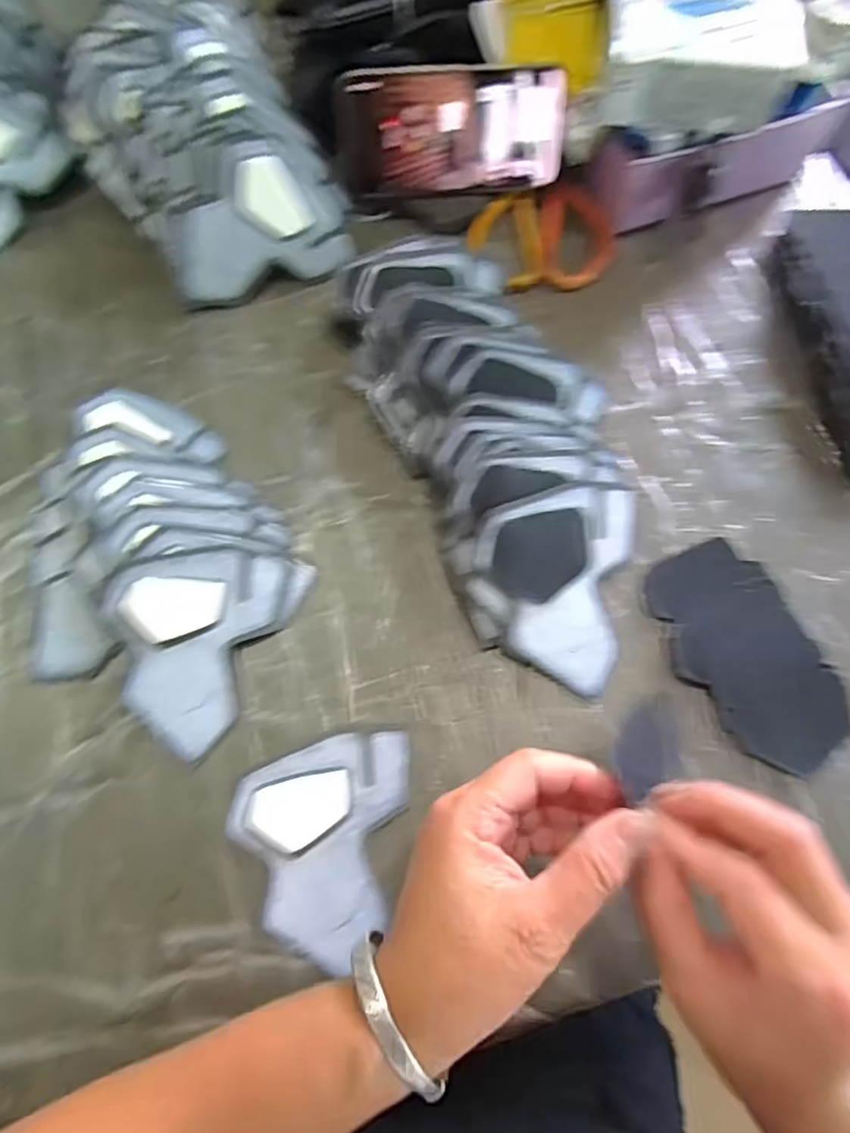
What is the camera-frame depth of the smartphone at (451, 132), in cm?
44.8
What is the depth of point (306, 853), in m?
0.327
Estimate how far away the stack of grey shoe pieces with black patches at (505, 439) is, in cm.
39.1
